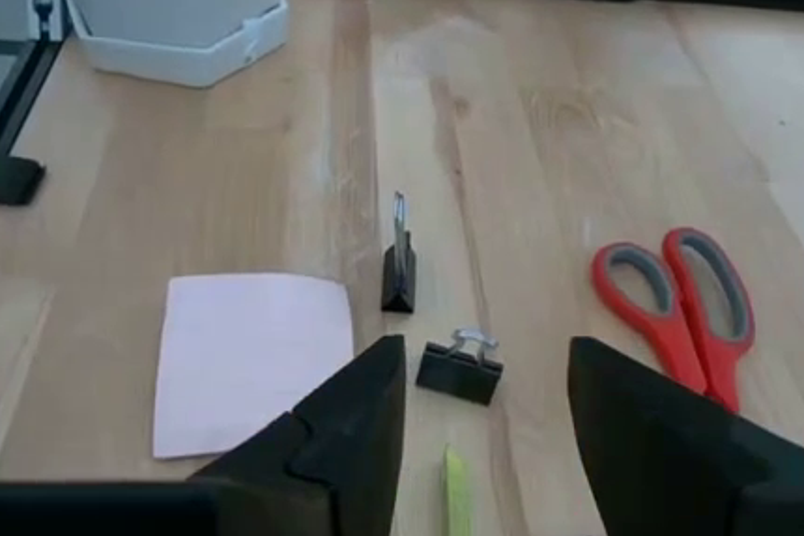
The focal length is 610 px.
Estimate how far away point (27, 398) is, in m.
0.224
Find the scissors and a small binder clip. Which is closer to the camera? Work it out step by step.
Scissors: pixel (700, 355), depth ≈ 27.2 cm
Small binder clip: pixel (459, 374), depth ≈ 24.3 cm
Compare the depths: 24.3 < 27.2
Closer: small binder clip
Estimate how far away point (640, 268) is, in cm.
30.3
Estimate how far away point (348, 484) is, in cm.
6.2
